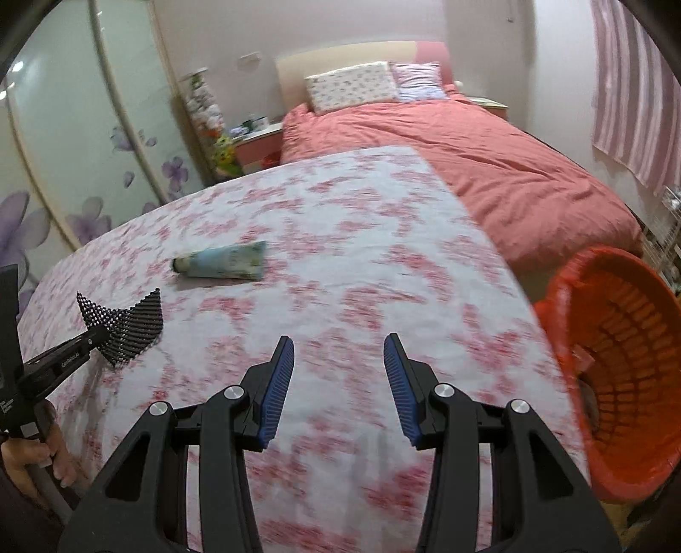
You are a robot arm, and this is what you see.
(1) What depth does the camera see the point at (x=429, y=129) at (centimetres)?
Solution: Approximately 120cm
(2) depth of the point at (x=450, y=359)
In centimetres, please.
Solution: Approximately 15cm
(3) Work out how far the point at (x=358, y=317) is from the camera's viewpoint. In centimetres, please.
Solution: Approximately 19cm
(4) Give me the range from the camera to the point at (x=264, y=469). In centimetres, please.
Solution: Approximately 12cm
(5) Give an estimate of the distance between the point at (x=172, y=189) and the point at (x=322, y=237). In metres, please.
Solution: Approximately 1.83m
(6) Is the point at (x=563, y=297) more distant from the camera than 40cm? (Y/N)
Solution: N
